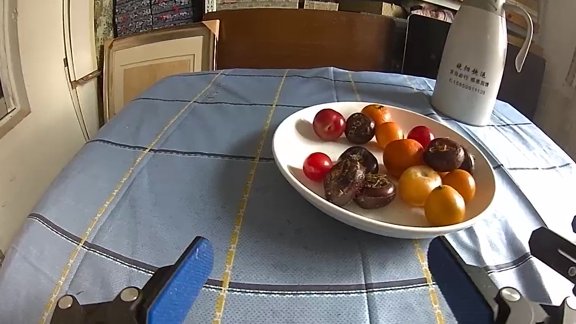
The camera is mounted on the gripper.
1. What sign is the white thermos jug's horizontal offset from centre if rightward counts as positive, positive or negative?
positive
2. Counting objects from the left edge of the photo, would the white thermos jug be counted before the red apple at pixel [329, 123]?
no
